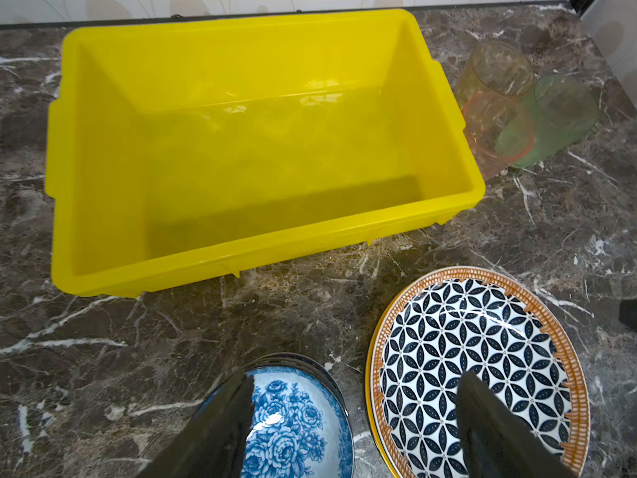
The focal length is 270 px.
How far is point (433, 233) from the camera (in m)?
0.35
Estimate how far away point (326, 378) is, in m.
0.21
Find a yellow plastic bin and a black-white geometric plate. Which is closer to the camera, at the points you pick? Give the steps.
Yellow plastic bin: pixel (254, 142), depth ~ 34.8 cm
Black-white geometric plate: pixel (464, 320), depth ~ 29.8 cm
Comparison: 29.8 < 34.8
Closer to the camera: black-white geometric plate
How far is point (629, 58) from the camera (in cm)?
52.8
